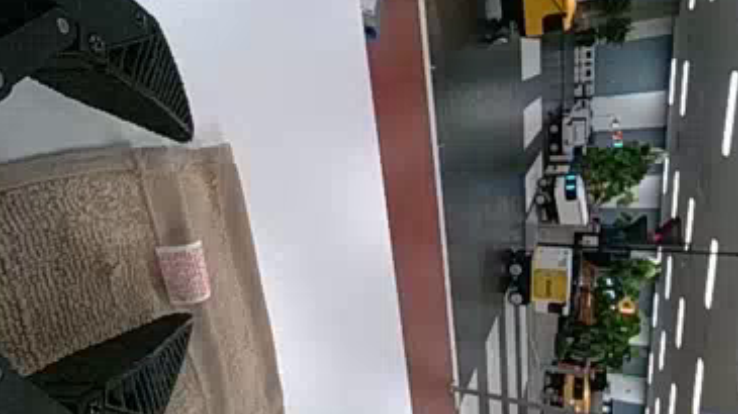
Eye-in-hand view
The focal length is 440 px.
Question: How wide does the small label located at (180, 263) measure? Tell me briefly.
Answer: 1.8 cm, roughly.

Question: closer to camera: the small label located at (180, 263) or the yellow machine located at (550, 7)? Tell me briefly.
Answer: The small label sits closer.

